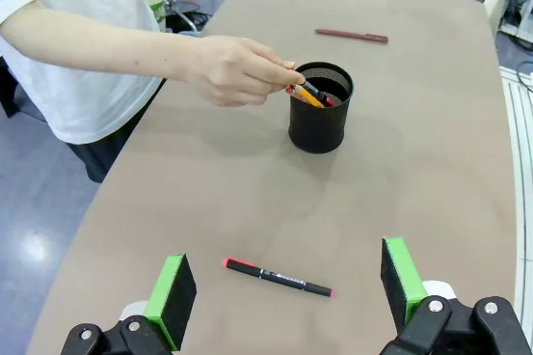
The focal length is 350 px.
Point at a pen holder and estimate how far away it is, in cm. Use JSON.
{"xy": [316, 126], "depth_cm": 44.8}
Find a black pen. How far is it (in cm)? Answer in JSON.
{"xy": [231, 263], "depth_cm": 40.4}
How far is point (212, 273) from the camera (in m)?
0.408
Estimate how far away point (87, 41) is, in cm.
37.7
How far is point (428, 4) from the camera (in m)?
0.712
